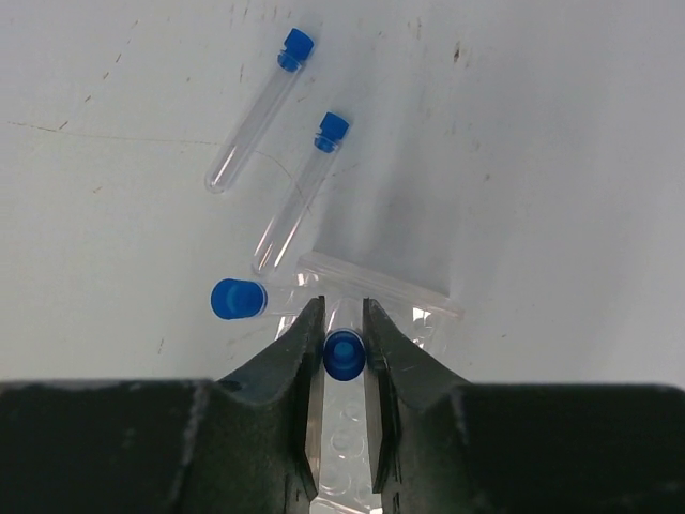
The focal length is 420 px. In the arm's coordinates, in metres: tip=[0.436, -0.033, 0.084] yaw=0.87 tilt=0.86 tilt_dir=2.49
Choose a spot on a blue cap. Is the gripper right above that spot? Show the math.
Blue cap: pixel (237, 299)
Going straight down, the gripper lands at: (352, 289)
Gap right in the image: about -0.031 m
Gap up in the image: about 0.006 m (measured parallel to the ground, though from here the point appears below the landing spot)
Image right, in the arm's axes = (cos(yaw), sin(yaw)) = (cos(0.87), sin(0.87)) = (0.645, 0.764)
Image up, in the arm's axes = (-sin(yaw), cos(yaw)) = (-0.764, 0.645)
Move = gap right * image right + gap up * image up = -0.031 * (0.645, 0.764) + 0.006 * (-0.764, 0.645) = (-0.025, -0.020) m
New position = tip + move = (0.436, -0.033) + (-0.025, -0.020) = (0.411, -0.053) m
Length of the move = sqrt((-0.025)^2 + (-0.020)^2) = 0.032 m
Lined up (within 0.02 m)? 0.032 >= 0.02, so no
